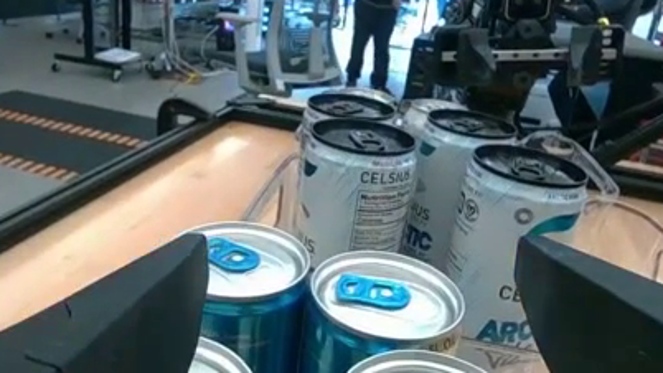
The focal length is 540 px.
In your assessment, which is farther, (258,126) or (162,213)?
(258,126)

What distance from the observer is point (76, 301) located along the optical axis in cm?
7.5

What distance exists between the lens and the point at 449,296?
0.604 feet

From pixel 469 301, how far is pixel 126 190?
0.400 meters

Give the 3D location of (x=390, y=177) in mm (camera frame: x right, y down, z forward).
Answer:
(27, -4, 253)

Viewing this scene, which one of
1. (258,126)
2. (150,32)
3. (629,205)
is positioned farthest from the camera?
(150,32)

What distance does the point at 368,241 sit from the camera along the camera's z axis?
0.855ft

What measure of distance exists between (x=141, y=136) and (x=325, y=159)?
10.519ft

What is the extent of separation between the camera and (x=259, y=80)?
3004 mm

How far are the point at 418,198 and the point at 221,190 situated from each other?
0.298 metres

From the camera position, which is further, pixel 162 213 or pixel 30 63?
pixel 30 63

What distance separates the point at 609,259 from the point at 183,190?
439mm

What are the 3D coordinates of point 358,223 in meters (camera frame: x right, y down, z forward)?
(0.013, 0.017, 0.255)

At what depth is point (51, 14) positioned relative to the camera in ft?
16.953

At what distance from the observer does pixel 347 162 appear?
249 millimetres

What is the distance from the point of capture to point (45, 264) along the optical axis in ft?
1.345

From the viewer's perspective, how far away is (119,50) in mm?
4843

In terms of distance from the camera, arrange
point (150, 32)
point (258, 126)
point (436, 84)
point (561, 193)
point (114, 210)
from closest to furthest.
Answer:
point (561, 193), point (114, 210), point (436, 84), point (258, 126), point (150, 32)

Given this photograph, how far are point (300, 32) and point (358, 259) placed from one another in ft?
9.744

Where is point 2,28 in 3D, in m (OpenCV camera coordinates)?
(-3.231, -1.546, 5.108)

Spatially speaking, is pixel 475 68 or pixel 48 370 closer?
pixel 48 370

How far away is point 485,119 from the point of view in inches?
13.27

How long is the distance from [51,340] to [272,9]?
3046 mm
